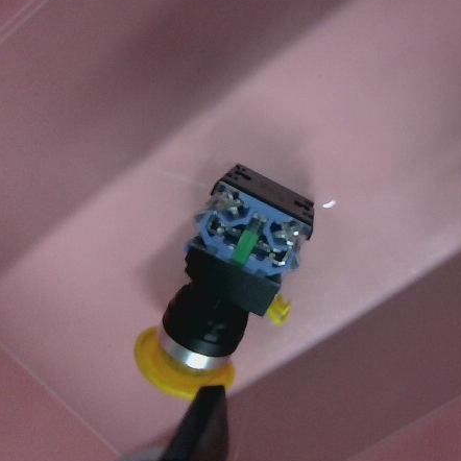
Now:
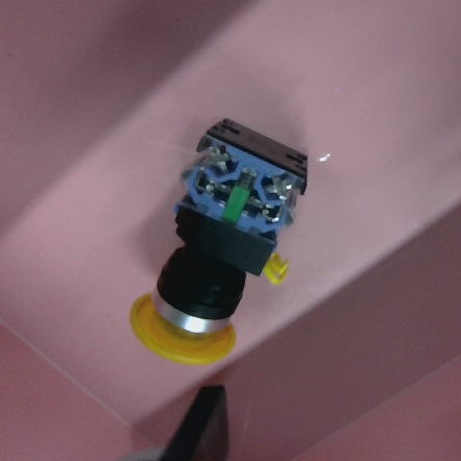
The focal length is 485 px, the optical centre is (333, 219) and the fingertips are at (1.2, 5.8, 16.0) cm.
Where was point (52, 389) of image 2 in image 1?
[46, 414]
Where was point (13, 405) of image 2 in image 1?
[6, 427]
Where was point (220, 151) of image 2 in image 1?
[233, 197]
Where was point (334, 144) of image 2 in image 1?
[340, 192]
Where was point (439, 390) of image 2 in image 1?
[429, 433]
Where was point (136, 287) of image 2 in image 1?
[141, 319]
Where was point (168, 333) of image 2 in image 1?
[170, 368]
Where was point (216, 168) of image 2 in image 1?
[228, 213]
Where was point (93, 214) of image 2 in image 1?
[105, 245]
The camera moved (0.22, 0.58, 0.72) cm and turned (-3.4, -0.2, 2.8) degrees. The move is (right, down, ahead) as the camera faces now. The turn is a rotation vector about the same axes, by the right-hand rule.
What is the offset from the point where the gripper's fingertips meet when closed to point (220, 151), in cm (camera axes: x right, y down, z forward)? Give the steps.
In image 1: (233, 197)
Lens distortion: small
Corrected for the turn = (233, 197) rotated by (3.4, 0.2, -2.8) degrees = (233, 173)
Shift in y = 173 − 151 = 22 px
Pixels from centre = 173 − 219 = -46 px
Depth = (focal length × move down − pixels from centre × move ahead) ÷ shift = (485 × 0.58 − (-46) × 0.72) ÷ 22 = (281.3 − (-33.12)) ÷ 22 = 314.42 ÷ 22 = 14.3 cm
Right of the camera = (x − centre x) × depth ÷ focal length = (220 − 333) × 14.3 ÷ 485 = -3.3 cm
Down from the camera = (y − centre y) × depth ÷ focal length = (151 − 219) × 14.3 ÷ 485 = -2.0 cm
Offset = (right, down, depth) − fingertips = (-3.3, -2.0, 14.3) − (1.2, 5.8, 16.0) = (-4.5, -7.8, -1.7) cm
Would the fingertips close on that exact spot? no
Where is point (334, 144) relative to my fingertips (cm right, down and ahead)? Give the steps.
In image 1: (340, 192)
Lens distortion: small
Corrected for the turn = (340, 192) rotated by (3.4, 0.2, -2.8) degrees = (340, 163)
Shift in y = 163 − 144 = 19 px
Pixels from centre = 163 − 219 = -56 px
Depth = (focal length × move down − pixels from centre × move ahead) ÷ shift = (485 × 0.58 − (-56) × 0.72) ÷ 19 = (281.3 − (-40.32)) ÷ 19 = 321.62 ÷ 19 = 16.9 cm
Right of the camera = (x − centre x) × depth ÷ focal length = (334 − 333) × 16.9 ÷ 485 = 0.0 cm
Down from the camera = (y − centre y) × depth ÷ focal length = (144 − 219) × 16.9 ÷ 485 = -2.6 cm
Offset = (right, down, depth) − fingertips = (0.0, -2.6, 16.9) − (1.2, 5.8, 16.0) = (-1.2, -8.4, 0.9) cm
Would the fingertips close on that exact spot? no
